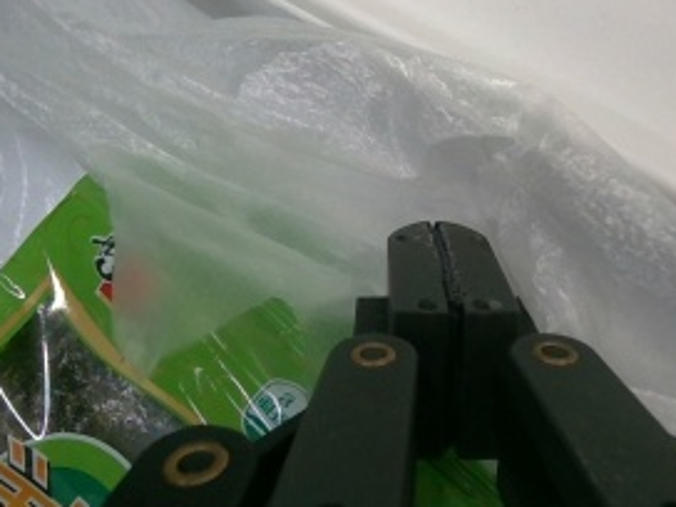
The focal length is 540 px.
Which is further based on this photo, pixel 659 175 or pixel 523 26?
pixel 523 26

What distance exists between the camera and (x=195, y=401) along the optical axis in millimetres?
99

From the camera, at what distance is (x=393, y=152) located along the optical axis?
11.8 cm

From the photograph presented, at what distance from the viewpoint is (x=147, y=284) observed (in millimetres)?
101

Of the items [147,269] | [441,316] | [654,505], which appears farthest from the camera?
[147,269]

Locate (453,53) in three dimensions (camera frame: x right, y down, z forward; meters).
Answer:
(0.026, -0.044, 0.118)

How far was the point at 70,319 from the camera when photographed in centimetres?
11.6

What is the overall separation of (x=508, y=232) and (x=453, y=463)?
4.3 centimetres

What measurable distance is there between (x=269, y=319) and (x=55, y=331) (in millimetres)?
53

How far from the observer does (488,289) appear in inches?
3.14

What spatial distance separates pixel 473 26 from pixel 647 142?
5.0 centimetres

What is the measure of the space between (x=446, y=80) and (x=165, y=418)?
87 millimetres

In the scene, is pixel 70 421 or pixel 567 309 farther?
pixel 70 421

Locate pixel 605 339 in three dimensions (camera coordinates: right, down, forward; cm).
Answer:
(4.6, 1.5, 8.8)

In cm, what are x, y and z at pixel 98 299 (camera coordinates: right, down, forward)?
(-4.8, 0.9, 11.5)

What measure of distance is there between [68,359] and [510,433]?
8.9 cm

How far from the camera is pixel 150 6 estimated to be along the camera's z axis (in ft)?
0.553

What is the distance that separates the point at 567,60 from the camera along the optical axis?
0.381ft

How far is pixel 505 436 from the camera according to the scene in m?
0.073

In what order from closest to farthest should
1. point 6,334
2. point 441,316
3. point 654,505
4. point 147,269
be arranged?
point 654,505
point 441,316
point 147,269
point 6,334

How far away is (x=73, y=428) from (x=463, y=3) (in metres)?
0.128

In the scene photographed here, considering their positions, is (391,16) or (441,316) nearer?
(441,316)

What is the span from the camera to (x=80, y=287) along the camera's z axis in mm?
116
